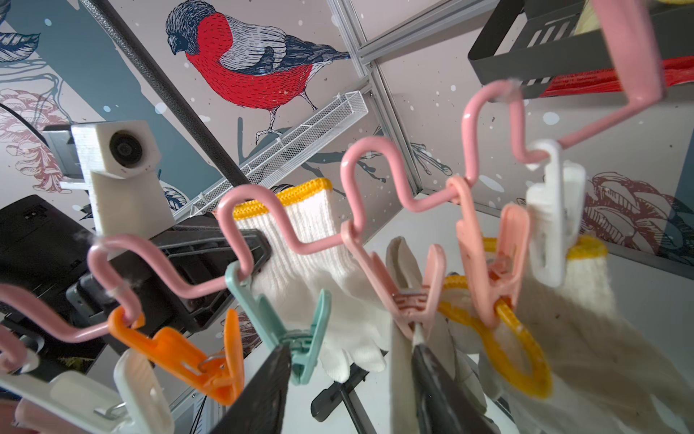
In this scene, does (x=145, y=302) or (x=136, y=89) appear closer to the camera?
(x=145, y=302)

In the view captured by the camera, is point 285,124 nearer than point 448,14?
No

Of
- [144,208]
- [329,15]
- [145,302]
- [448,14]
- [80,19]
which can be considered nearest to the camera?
[145,302]

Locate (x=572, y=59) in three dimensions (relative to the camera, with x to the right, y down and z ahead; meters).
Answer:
(0.193, -0.125, 0.209)

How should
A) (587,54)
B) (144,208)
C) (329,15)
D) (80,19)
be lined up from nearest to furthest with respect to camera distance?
(144,208), (587,54), (80,19), (329,15)

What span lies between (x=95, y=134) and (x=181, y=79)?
47.8cm

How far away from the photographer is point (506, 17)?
297 mm

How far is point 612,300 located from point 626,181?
44.2 centimetres

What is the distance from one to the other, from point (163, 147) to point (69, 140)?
45.6 centimetres

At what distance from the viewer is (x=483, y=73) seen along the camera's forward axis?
276 mm

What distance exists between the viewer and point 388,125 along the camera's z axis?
0.724 m

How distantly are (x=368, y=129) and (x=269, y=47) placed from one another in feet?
1.039

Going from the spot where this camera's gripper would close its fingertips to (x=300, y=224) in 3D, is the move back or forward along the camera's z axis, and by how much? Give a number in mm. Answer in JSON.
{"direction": "forward", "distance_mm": 43}

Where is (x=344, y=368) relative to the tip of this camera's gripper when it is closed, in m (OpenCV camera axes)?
(-0.004, 0.076, 0.120)

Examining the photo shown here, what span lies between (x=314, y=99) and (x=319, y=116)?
5.0 cm

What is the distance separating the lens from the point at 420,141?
28.21 inches

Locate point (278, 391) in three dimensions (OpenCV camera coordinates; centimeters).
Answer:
(-2.3, 5.5, 8.2)

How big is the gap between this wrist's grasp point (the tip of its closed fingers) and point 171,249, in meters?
0.129

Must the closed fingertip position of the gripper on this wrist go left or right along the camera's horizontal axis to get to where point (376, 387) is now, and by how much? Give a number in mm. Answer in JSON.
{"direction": "right", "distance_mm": 51}

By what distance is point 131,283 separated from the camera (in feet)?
0.470

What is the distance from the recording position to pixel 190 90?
20.40 inches

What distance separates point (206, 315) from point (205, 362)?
31 mm

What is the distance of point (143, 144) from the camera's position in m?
0.160

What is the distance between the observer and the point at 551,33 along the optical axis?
0.283 m

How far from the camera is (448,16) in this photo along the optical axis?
0.397 m

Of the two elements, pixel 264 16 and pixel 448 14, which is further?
pixel 264 16

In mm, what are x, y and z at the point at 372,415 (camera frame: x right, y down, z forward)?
(41, 318, 414)
